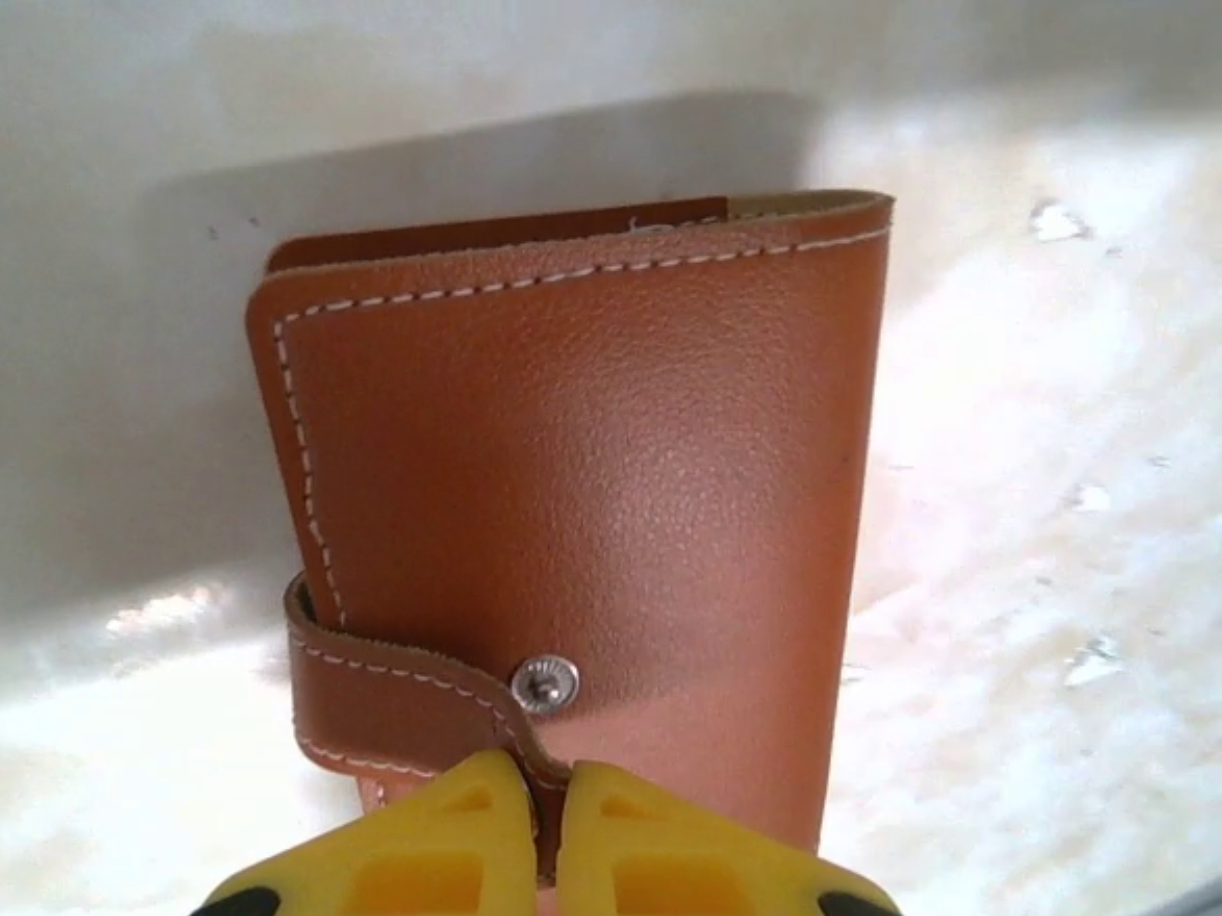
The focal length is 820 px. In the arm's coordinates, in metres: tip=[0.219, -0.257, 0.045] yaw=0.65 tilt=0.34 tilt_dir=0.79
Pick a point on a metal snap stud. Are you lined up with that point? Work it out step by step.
Metal snap stud: pixel (544, 679)
Where the gripper would land: (519, 743)
Offset right in the image ≈ 0.004 m
Offset up in the image ≈ 0.010 m
Image right, in the arm's axes = (cos(yaw), sin(yaw)) = (cos(0.65), sin(0.65)) = (0.796, 0.605)
Image up, in the arm's axes = (-sin(yaw), cos(yaw)) = (-0.605, 0.796)
Move = offset right * image right + offset up * image up = 0.004 * (0.796, 0.605) + 0.010 * (-0.605, 0.796) = (-0.003, 0.010) m
New position = tip + move = (0.219, -0.257) + (-0.003, 0.010) = (0.216, -0.247) m
Distance to move = sqrt((-0.003)^2 + 0.010^2) = 0.010 m
Lined up (within 0.02 m)? 0.010 < 0.02, so yes
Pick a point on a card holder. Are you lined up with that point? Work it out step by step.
Card holder: pixel (577, 479)
Where the gripper would land: (519, 743)
Offset right in the image ≈ 0.007 m
Offset up in the image ≈ 0.036 m
Image right, in the arm's axes = (cos(yaw), sin(yaw)) = (cos(0.65), sin(0.65)) = (0.796, 0.605)
Image up, in the arm's axes = (-sin(yaw), cos(yaw)) = (-0.605, 0.796)
Move = offset right * image right + offset up * image up = 0.007 * (0.796, 0.605) + 0.036 * (-0.605, 0.796) = (-0.016, 0.033) m
New position = tip + move = (0.219, -0.257) + (-0.016, 0.033) = (0.203, -0.224) m
Distance to move = sqrt((-0.016)^2 + 0.033^2) = 0.037 m
Lined up (within 0.02 m)? 0.037 >= 0.02, so no
